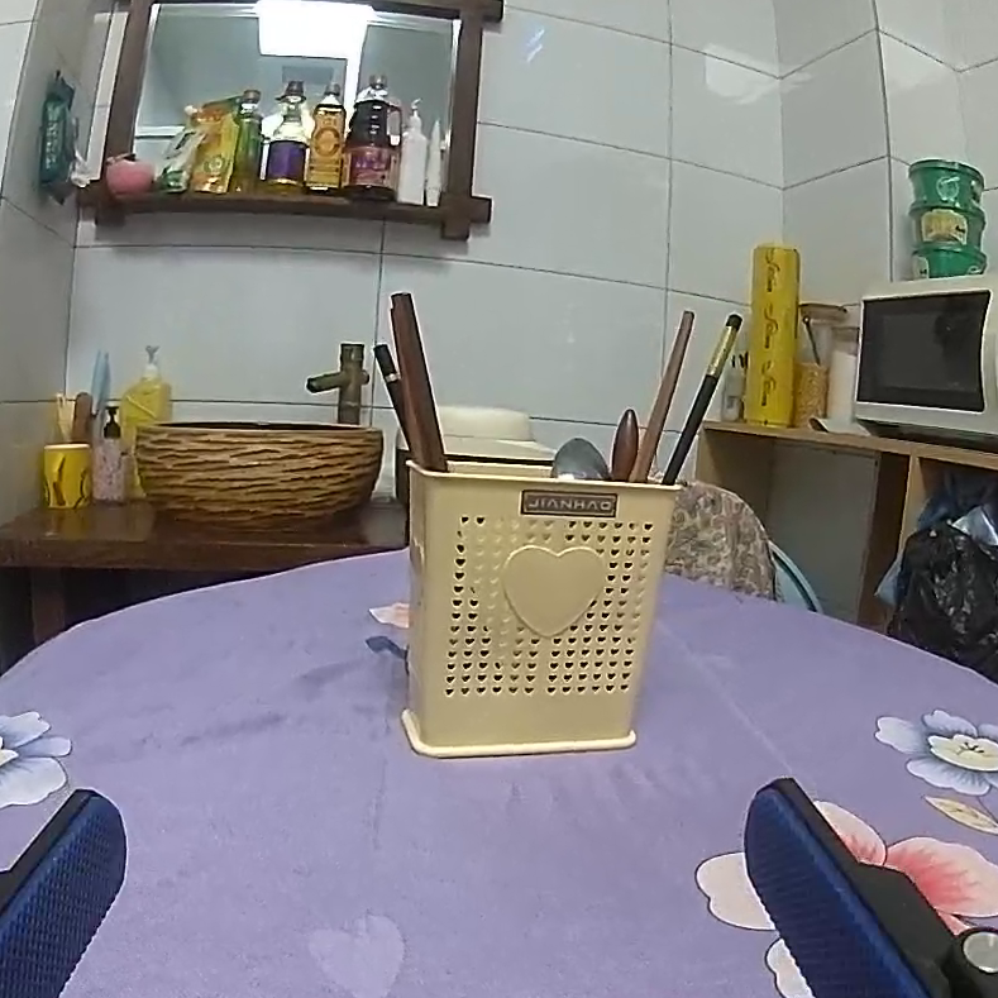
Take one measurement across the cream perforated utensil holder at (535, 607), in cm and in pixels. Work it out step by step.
Physical span ≈ 13.4 cm
Opposite edges: (411, 610), (651, 627)
Apparent span = √((651 - 411)² + (627 - 610)²) = 241 px
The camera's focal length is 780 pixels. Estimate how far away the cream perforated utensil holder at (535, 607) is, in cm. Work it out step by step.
Distance = focal length · physical span / apparent span = 780 · 13.4 / 241 = 43.4 cm
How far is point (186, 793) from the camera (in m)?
0.350
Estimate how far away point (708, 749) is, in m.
0.433
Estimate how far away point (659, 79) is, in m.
1.386
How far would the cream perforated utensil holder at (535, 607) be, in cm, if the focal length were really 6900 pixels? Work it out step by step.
Distance = focal length · physical span / apparent span = 6900 · 13.4 / 241 = 383.7 cm
